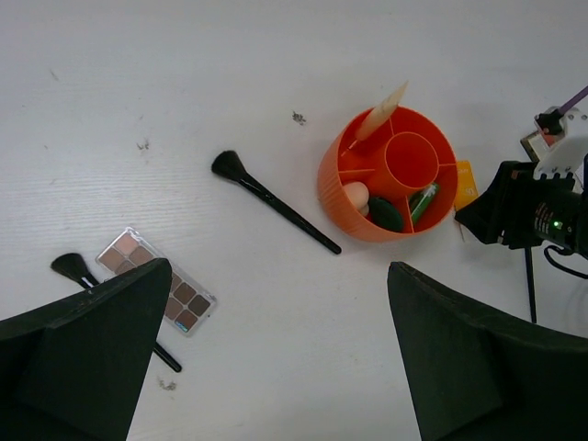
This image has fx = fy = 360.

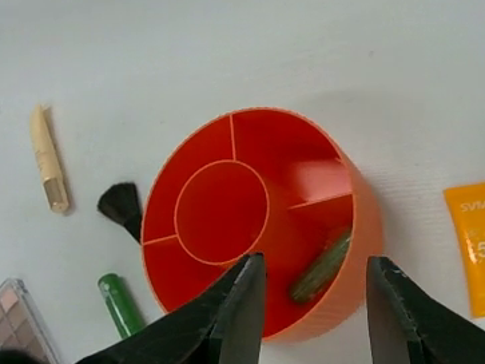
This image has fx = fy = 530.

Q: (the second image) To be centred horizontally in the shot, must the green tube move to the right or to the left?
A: right
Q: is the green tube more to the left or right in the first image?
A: right
